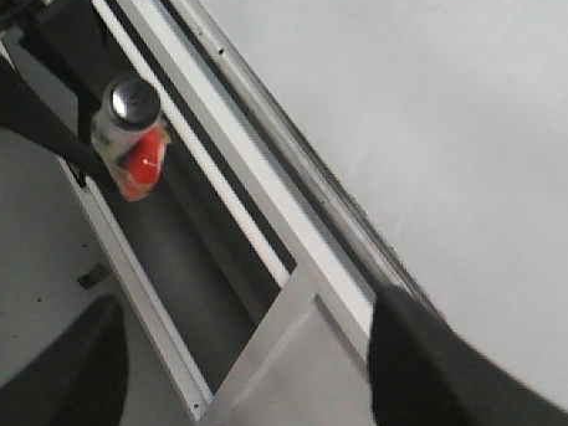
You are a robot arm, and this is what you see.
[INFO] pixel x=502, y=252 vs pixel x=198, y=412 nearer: pixel x=502, y=252
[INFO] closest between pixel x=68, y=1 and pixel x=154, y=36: pixel x=68, y=1
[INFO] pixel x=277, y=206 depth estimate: 35cm
